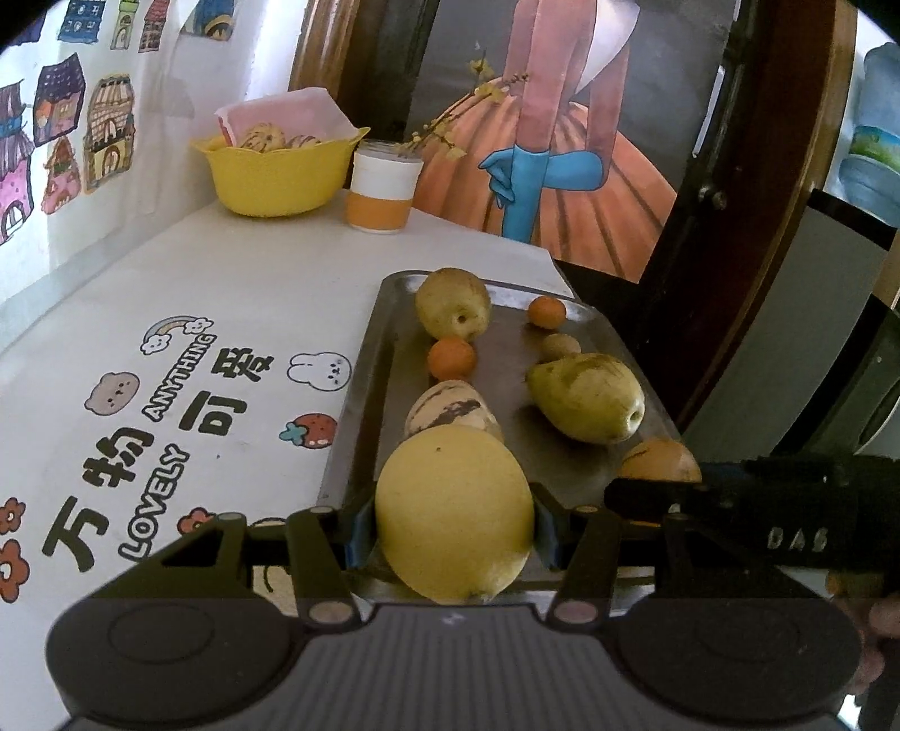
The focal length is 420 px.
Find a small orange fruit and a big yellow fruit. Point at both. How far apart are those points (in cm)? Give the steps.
Small orange fruit: pixel (451, 356), depth ≈ 25.1 cm
Big yellow fruit: pixel (454, 509), depth ≈ 10.9 cm
Gap across the image ≈ 5.2 cm
Depth gap = 25.1 − 10.9 = 14.2 cm
Total distance = √(gap across the image² + depth gap²) = √(5.2² + 14.2²) = 15.1 cm
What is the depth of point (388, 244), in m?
0.441
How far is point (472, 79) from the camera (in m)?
0.620
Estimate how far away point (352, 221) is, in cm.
45.4
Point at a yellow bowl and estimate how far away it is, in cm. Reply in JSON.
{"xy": [288, 181], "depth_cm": 38.5}
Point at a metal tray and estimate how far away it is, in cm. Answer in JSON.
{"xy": [392, 377], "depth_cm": 25.4}
